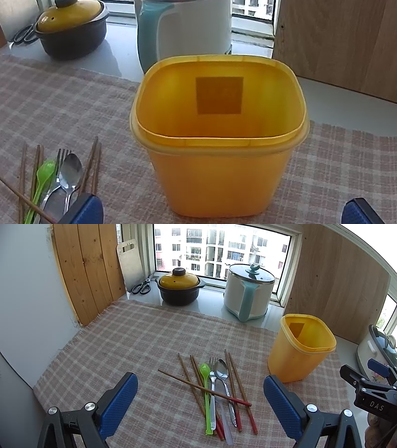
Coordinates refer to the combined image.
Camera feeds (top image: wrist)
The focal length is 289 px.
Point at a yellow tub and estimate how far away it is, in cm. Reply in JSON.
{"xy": [220, 152], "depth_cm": 20.5}
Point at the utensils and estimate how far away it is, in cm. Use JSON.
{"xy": [53, 184], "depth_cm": 32.3}
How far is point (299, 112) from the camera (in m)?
0.239
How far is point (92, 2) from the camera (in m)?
0.546
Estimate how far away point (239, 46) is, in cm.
58.5
